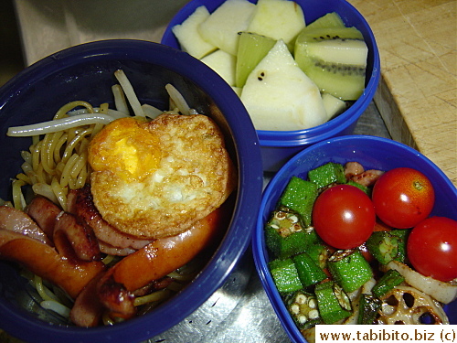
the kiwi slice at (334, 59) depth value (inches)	14
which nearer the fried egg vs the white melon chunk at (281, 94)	fried egg
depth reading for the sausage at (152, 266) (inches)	10
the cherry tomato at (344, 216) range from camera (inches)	12
